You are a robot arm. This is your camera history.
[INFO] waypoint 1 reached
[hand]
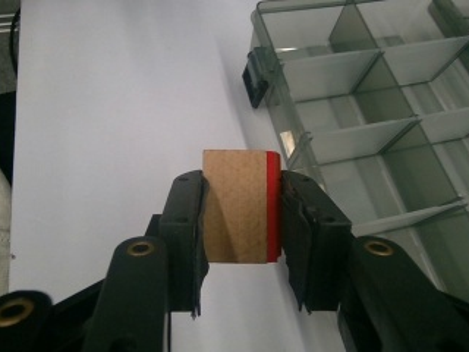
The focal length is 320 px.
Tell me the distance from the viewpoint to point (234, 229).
3.7 in
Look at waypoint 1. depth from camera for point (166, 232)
2.7 in
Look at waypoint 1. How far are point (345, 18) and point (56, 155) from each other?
8.1 in
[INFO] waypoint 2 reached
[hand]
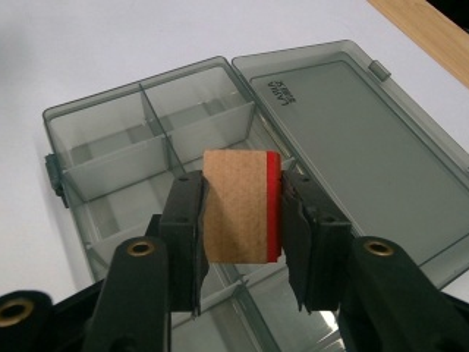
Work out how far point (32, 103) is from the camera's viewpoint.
9.6 in
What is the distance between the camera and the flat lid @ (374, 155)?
9.7 in
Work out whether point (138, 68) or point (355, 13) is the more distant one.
point (355, 13)
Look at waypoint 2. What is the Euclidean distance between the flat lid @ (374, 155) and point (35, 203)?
9.6 in
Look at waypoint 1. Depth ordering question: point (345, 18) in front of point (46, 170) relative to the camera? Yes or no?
no
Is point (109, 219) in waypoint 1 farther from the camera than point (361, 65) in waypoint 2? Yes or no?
no
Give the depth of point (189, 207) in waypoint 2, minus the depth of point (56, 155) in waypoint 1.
-4.5 in
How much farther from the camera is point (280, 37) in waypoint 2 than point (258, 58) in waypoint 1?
4.8 in
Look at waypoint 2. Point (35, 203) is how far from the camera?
8.1 in
